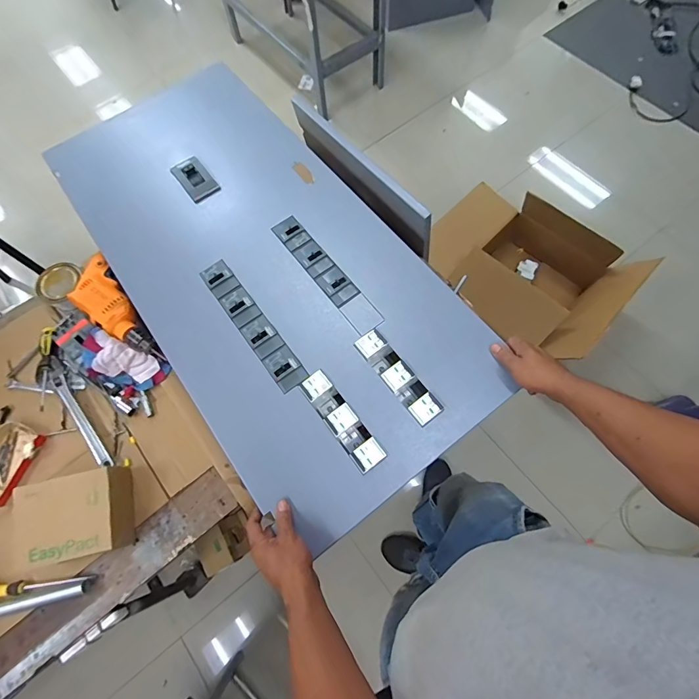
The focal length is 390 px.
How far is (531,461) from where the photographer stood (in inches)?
54.45

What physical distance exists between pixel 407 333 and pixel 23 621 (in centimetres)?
85.9

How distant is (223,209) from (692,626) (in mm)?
870

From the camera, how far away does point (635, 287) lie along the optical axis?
122.7 cm

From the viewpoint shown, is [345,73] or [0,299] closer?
[0,299]

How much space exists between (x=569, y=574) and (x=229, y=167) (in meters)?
0.90

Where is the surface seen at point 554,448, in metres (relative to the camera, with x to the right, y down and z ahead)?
(0.722, 0.348, 1.368)

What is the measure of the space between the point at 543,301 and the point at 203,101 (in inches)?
44.86

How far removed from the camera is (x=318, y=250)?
2.445 feet

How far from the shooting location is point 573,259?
146.5 cm

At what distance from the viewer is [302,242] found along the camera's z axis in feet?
2.47

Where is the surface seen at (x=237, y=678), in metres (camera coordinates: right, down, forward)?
(-0.330, 0.972, 1.148)

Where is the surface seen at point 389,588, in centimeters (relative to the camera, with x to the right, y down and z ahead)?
(12.8, 76.8, 125.1)

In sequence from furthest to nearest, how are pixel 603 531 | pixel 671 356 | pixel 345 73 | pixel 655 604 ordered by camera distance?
pixel 345 73, pixel 671 356, pixel 603 531, pixel 655 604

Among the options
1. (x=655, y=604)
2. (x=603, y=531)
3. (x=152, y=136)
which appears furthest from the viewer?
(x=603, y=531)

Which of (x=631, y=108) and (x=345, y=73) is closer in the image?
(x=631, y=108)

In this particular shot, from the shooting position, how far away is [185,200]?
81.3 cm

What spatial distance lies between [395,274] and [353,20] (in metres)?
2.17

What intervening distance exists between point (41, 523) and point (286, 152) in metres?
0.86

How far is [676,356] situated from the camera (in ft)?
5.14

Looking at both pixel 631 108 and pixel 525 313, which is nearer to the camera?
pixel 525 313

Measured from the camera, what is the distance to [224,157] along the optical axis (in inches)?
33.96

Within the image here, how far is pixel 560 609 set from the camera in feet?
0.94
